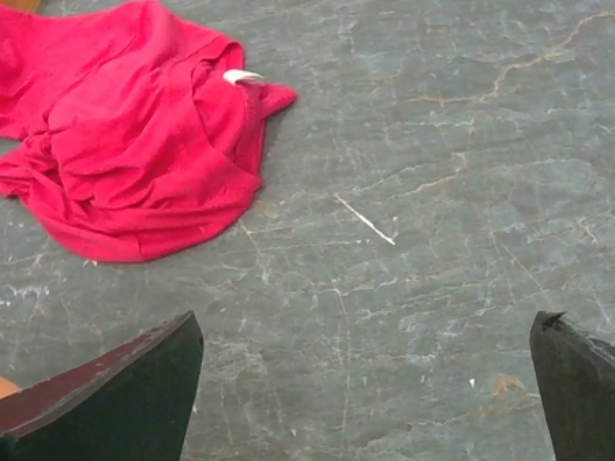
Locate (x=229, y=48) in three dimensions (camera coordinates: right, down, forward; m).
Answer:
(-0.073, -0.176, 0.592)

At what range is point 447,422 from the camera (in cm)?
37.0

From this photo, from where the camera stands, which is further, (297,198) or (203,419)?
(297,198)

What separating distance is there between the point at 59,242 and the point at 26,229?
40mm

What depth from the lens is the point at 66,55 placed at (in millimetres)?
633

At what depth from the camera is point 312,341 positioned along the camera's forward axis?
0.418 meters

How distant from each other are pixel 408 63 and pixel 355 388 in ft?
1.024

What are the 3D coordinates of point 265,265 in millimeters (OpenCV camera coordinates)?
(-31, 27, 460)

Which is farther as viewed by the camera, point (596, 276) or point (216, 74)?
point (216, 74)

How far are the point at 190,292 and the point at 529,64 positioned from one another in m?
0.357

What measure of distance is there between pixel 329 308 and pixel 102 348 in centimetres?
17.0

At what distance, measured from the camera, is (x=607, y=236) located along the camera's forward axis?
41.9cm

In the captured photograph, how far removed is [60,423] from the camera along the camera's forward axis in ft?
0.281

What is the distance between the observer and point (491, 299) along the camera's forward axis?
16.13 inches

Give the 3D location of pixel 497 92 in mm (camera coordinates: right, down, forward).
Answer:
(168, -123, 513)

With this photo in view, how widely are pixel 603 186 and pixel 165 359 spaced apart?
415 mm

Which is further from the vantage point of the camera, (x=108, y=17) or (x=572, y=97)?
(x=108, y=17)

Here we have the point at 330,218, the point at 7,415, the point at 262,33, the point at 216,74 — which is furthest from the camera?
the point at 262,33

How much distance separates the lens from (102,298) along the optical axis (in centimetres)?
47.1

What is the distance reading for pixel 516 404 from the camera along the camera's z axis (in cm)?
36.7

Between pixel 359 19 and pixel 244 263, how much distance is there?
0.288 meters

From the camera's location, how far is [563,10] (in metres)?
0.555

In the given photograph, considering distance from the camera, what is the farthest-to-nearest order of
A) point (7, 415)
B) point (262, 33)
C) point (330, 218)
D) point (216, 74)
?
point (262, 33) → point (216, 74) → point (330, 218) → point (7, 415)
